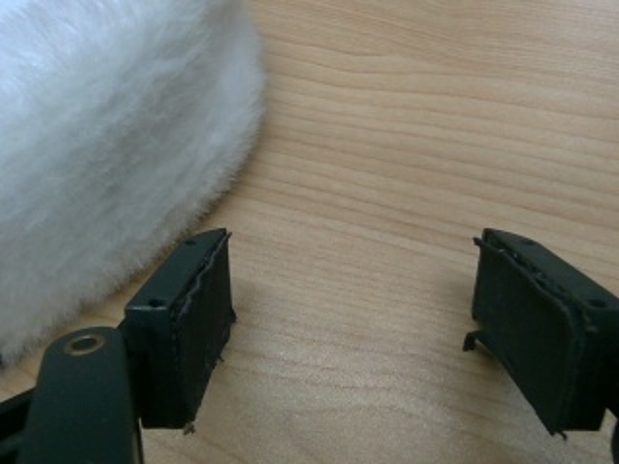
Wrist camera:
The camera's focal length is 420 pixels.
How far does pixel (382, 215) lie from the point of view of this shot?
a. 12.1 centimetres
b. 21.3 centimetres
a. 12.1 centimetres
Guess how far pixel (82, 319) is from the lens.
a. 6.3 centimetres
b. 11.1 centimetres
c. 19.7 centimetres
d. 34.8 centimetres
b. 11.1 centimetres
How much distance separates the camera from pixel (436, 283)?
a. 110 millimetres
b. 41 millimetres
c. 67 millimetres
a. 110 millimetres
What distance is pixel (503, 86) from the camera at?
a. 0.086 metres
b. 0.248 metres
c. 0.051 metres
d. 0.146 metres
d. 0.146 metres
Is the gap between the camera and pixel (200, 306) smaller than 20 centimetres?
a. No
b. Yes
b. Yes
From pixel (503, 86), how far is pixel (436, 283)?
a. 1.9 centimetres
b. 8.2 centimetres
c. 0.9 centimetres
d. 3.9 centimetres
b. 8.2 centimetres
